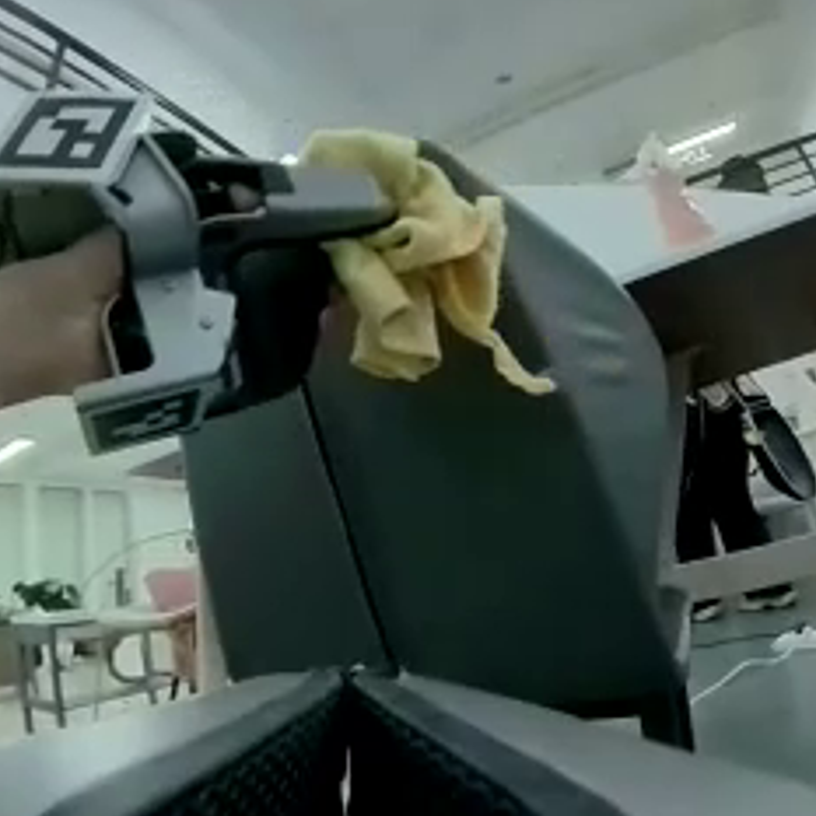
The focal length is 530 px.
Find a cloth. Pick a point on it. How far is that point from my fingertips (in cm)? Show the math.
Where the fingertips would meet: pixel (320, 649), depth: about 10.7 cm
Cloth: pixel (436, 264), depth: about 25.7 cm
Forward = object depth - fingertip depth = 25.7 - 10.7 = 15.0 cm
Right of the fingertips: about 4.8 cm
Down from the fingertips: about -12.1 cm
Total distance = sqrt(forward^2 + right^2 + down^2) = sqrt(15.0^2 + 4.8^2 + (-12.1)^2) = 19.9 cm
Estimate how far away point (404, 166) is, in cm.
26.3
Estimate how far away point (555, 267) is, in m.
0.34
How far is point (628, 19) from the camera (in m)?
5.28
